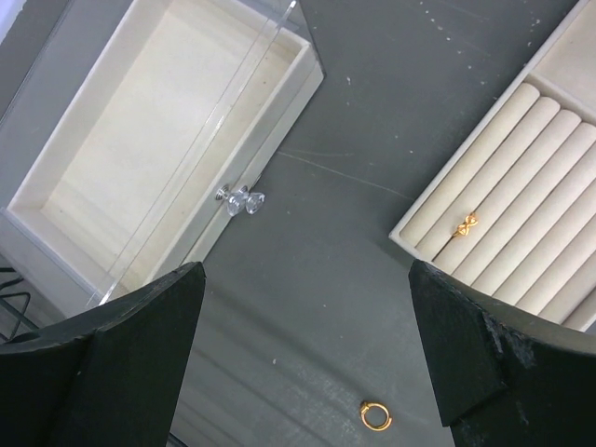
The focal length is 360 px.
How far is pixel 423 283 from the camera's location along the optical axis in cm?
13.2

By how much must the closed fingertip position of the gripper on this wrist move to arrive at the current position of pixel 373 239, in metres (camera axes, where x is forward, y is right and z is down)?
(0.137, 0.055, -0.007)

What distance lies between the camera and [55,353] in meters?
0.063

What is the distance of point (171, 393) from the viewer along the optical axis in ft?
0.380

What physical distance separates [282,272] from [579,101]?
0.251m

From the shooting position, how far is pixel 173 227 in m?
0.275

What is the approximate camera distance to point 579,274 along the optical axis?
24.2 cm

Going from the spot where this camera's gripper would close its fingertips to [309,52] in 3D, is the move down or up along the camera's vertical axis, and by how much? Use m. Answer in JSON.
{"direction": "up", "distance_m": 0.133}

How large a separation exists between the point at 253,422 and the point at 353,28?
1.101 ft

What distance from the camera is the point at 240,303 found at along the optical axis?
30.8 cm

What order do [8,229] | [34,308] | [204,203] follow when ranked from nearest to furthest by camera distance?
[204,203]
[8,229]
[34,308]

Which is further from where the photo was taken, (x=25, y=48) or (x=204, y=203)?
(x=25, y=48)

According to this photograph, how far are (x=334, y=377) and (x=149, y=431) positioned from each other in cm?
21.2

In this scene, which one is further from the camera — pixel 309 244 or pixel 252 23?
pixel 309 244

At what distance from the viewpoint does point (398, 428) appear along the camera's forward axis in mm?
278

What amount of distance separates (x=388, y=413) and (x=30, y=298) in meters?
0.345

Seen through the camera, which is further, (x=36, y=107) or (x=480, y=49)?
(x=480, y=49)

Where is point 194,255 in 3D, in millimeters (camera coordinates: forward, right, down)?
(288, -86, 25)

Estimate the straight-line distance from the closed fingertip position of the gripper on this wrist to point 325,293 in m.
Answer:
0.149

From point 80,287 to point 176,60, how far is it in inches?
7.18

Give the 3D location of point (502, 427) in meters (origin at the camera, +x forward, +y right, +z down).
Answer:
(0.079, 0.044, 0.045)

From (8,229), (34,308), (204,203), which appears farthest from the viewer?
(34,308)

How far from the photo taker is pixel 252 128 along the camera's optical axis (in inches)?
9.44

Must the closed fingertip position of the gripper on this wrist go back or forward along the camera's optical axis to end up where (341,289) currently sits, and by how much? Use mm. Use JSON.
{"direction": "forward", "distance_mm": 141}

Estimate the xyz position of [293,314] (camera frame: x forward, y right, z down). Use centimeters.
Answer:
(29.8, -0.7, 7.4)

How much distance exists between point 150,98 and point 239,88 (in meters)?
0.074

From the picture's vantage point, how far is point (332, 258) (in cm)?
29.2
